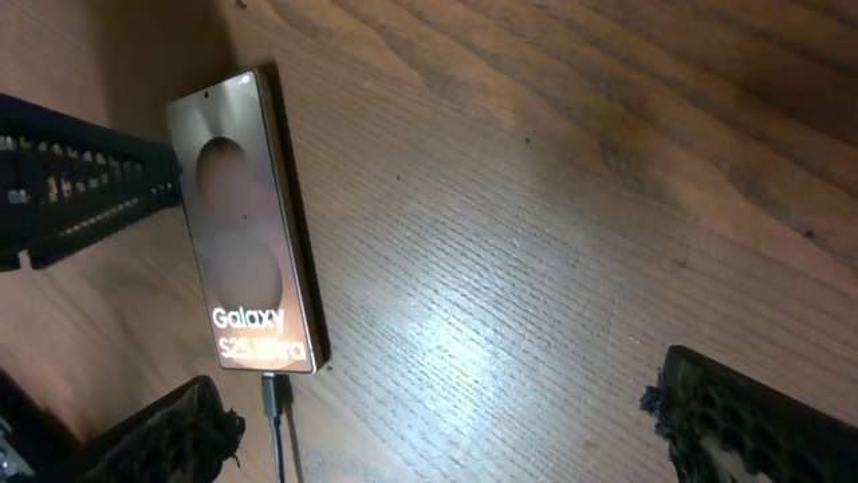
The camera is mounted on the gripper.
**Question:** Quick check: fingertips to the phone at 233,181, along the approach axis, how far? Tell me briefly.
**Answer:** The approach-axis offset between the TCP and the phone at 233,181 is 15.2 cm.

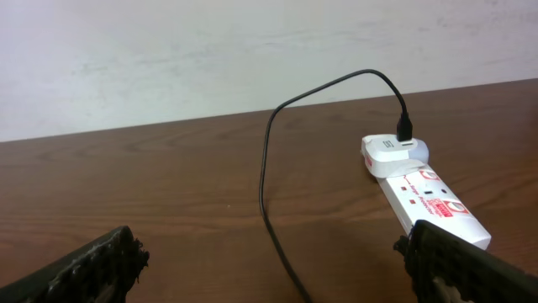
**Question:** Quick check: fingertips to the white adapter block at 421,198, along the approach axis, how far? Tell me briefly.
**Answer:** The approach-axis offset between the TCP and the white adapter block at 421,198 is 17.8 cm.

